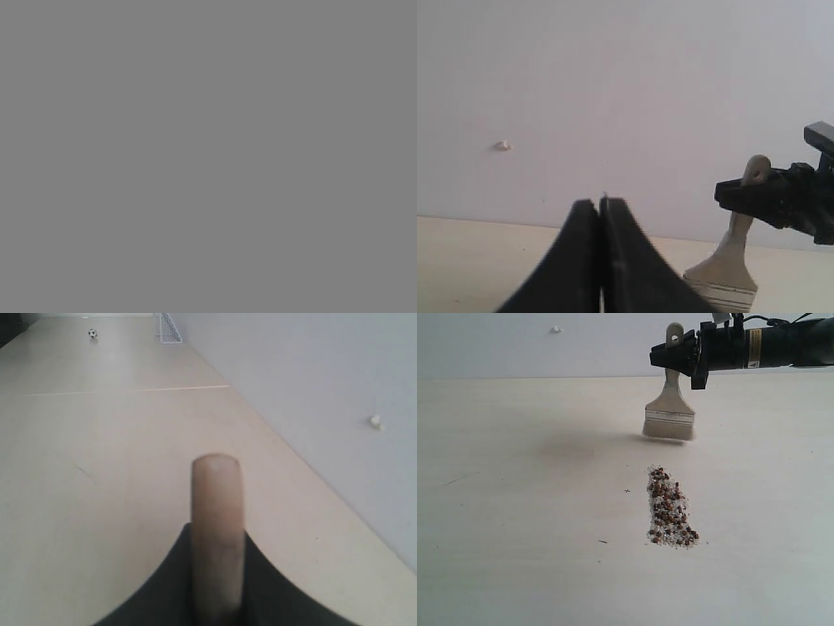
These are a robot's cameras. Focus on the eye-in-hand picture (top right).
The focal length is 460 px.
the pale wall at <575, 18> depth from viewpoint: 64cm
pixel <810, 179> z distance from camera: 45cm
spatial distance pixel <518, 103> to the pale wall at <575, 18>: 15cm
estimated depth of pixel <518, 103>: 66cm
